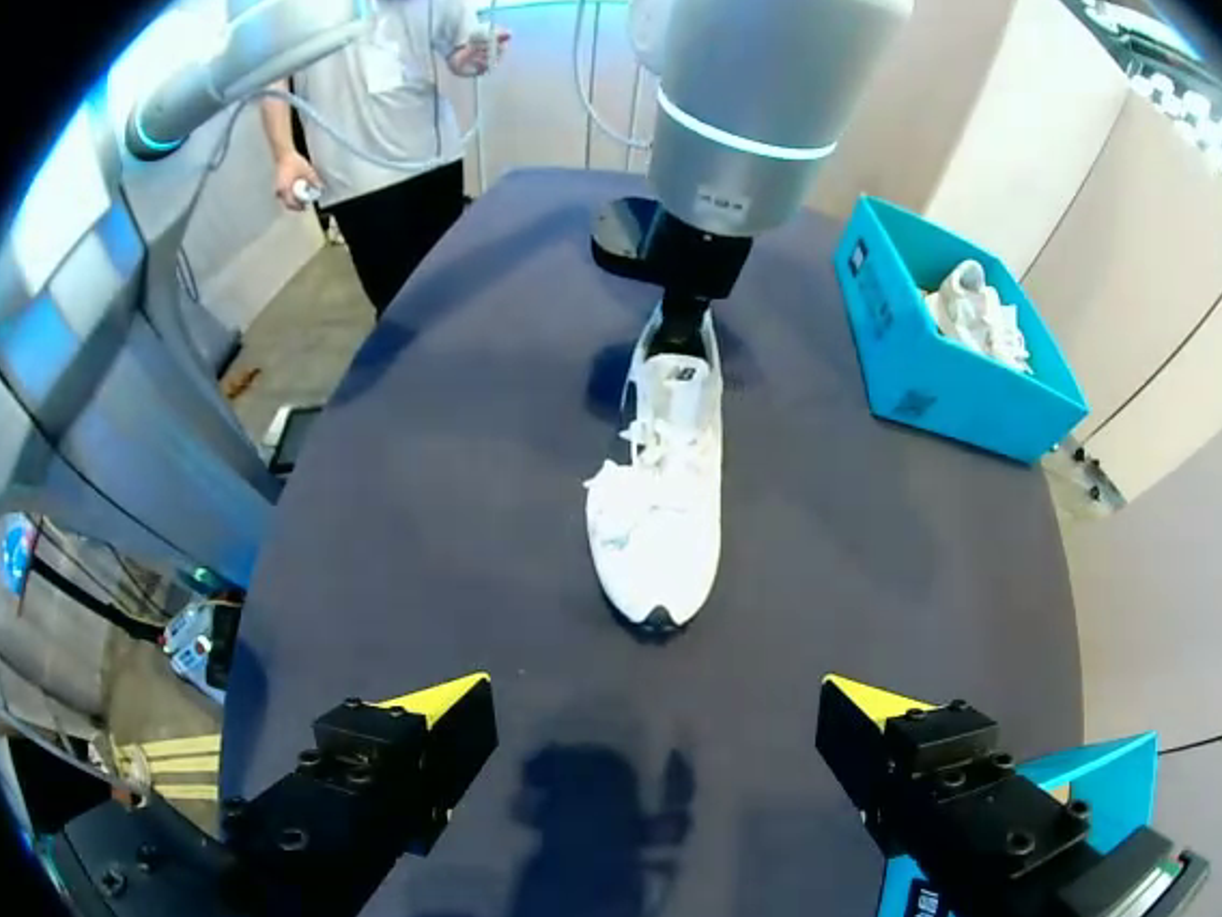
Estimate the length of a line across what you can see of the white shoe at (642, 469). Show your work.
True size ≈ 9.2 cm
Endpoints: (601, 469), (719, 471)
Size in the image = √((719 - 601)² + (471 - 469)²) = 118 px
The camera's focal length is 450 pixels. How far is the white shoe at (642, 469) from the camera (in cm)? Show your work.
Distance from the camera = focal length × true size / size in the image = 450 × 9.2 / 118 = 35.1 cm
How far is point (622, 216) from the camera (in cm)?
28.3
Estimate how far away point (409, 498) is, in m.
0.383
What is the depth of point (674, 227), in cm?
25.0
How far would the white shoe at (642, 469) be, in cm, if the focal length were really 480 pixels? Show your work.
Distance from the camera = focal length × true size / size in the image = 480 × 9.2 / 118 = 37.4 cm
